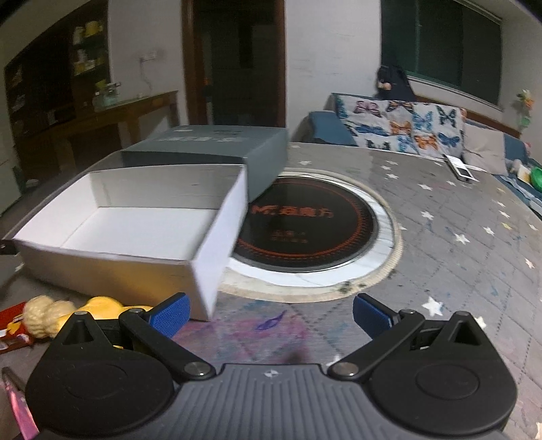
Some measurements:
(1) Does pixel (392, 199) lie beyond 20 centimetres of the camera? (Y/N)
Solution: Y
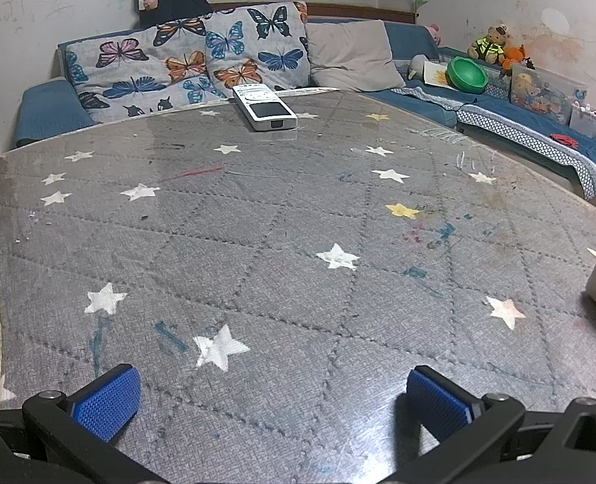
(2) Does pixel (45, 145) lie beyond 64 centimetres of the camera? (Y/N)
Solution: N
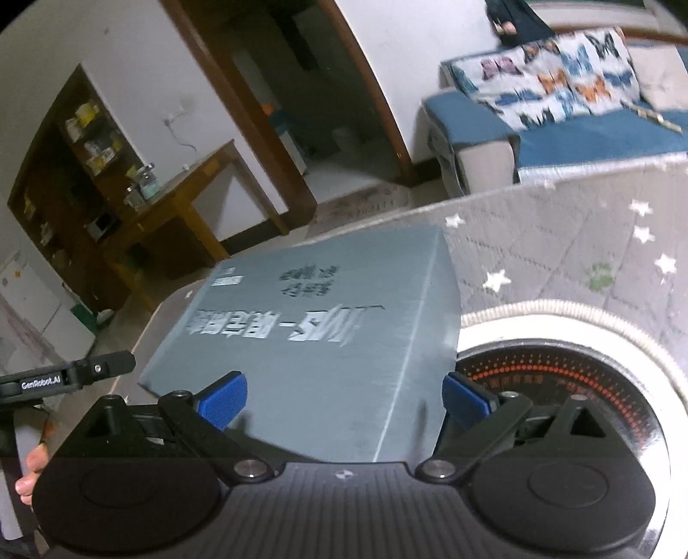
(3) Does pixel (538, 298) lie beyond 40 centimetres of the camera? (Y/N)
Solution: N
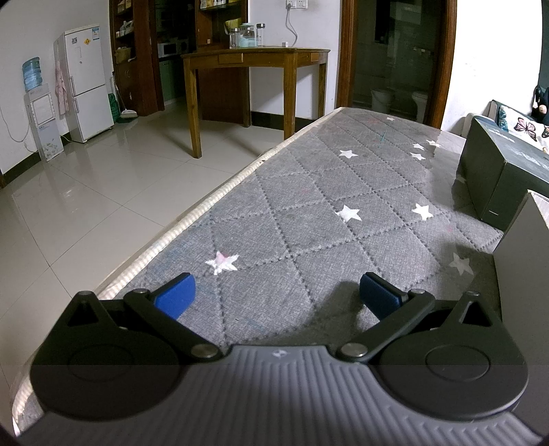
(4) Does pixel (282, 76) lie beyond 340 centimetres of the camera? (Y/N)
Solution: N
